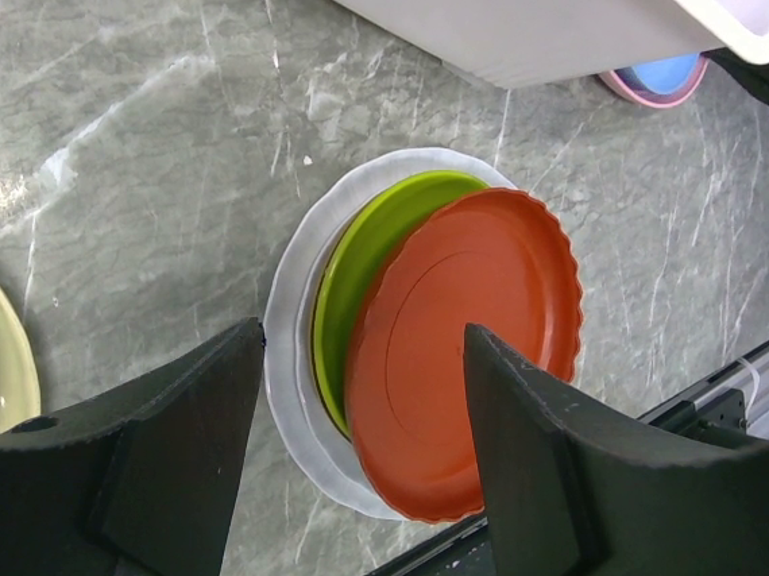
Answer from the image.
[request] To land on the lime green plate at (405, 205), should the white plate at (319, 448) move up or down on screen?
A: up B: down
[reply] A
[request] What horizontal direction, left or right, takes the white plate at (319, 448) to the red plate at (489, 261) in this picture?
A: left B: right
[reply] B
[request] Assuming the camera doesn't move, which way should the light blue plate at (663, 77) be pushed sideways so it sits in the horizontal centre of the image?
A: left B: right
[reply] A
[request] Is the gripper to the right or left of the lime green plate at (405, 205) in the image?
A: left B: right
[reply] A
